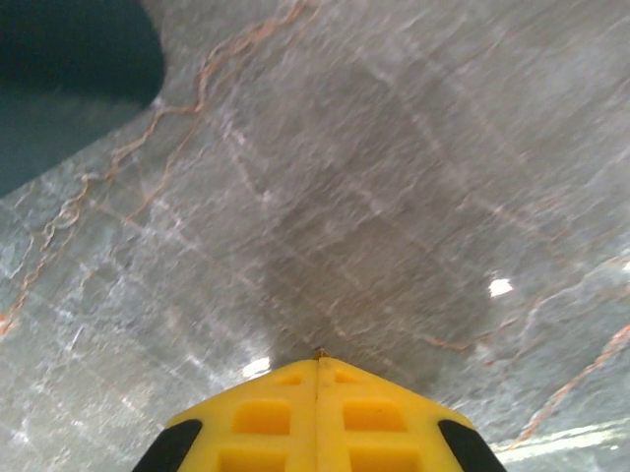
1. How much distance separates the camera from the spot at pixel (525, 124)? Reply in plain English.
The camera sees the spot at pixel (525, 124) at a depth of 0.073 m.
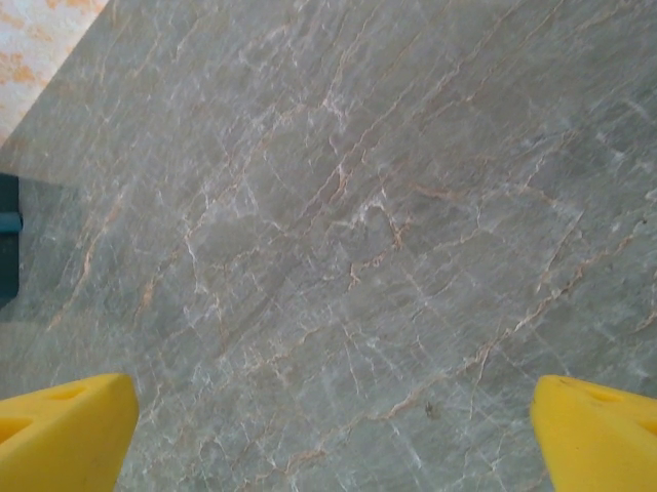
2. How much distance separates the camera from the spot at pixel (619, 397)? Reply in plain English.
The camera sees the spot at pixel (619, 397) at a depth of 0.078 m.
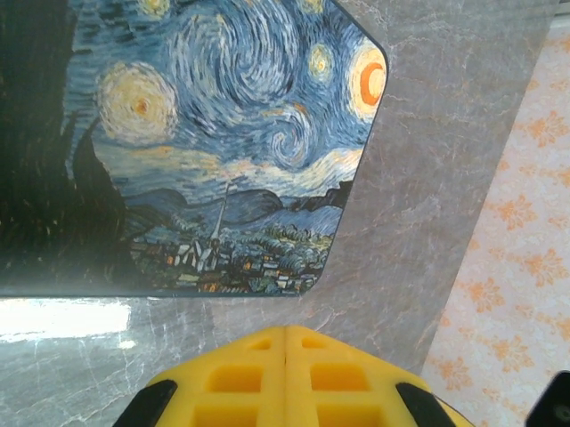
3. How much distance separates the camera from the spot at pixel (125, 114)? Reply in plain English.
The camera sees the spot at pixel (125, 114) at a depth of 0.100 m.
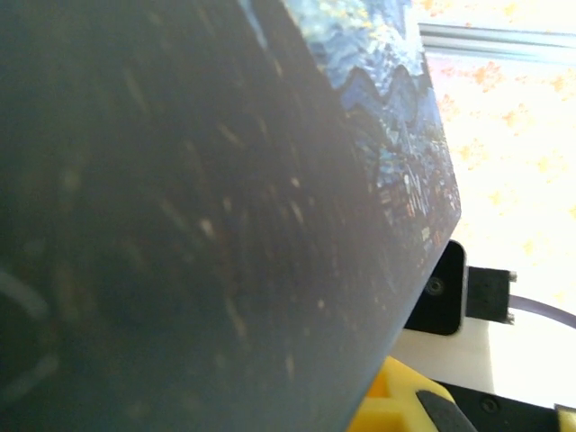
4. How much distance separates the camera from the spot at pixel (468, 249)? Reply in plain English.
The camera sees the spot at pixel (468, 249) at a depth of 0.606 m.
